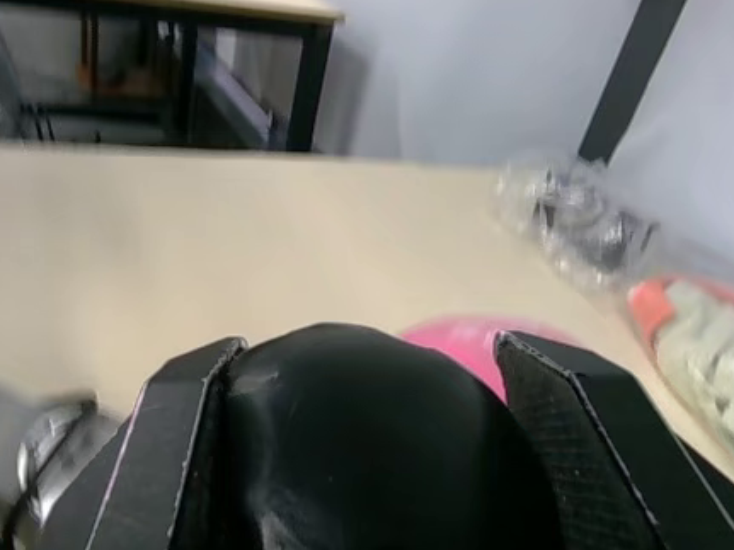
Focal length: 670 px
farther from viewpoint the black T-handle @ [361, 482] vs the spot at [728, 356]	spot at [728, 356]
farther from viewpoint the spot at [675, 441] vs the spot at [683, 7]	spot at [683, 7]
farther from viewpoint the spot at [60, 453] vs the spot at [220, 523]	spot at [60, 453]
Euclidean distance the black T-handle @ [361, 482] to the spot at [675, 441] (cm)	3.1
the spot at [256, 433] camera range (cm)	7.2
range to the spot at [77, 481] (cm)	6.0
